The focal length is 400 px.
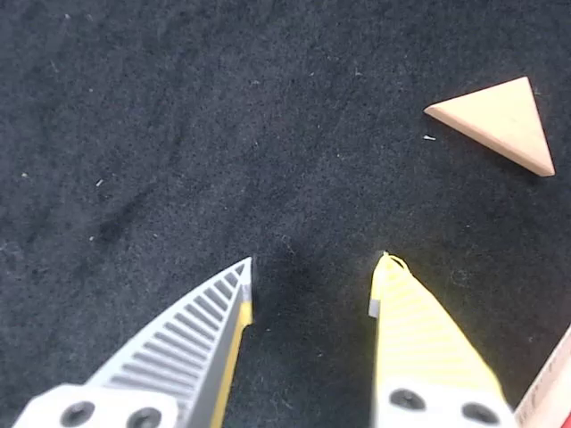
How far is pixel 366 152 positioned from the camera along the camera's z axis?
0.467ft

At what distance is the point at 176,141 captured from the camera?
140mm

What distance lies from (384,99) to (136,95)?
86 millimetres

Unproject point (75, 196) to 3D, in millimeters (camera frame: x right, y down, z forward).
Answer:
(-68, -4, 139)

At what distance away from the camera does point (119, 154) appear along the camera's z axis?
139 millimetres

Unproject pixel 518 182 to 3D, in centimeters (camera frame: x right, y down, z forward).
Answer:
(8.6, -0.9, 14.4)

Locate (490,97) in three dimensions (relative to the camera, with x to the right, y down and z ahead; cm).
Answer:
(7.2, -3.7, 13.6)

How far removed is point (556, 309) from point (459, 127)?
74 millimetres

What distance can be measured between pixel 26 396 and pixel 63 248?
0.053m

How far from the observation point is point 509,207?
0.144m

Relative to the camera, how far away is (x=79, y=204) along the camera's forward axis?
0.139 metres

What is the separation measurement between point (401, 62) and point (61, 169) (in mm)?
123

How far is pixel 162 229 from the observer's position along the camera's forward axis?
0.140m

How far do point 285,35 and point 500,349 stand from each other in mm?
133

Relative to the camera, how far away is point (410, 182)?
0.143m

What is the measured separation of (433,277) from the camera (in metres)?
0.143

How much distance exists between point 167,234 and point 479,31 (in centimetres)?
13.0

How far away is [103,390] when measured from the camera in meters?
0.073
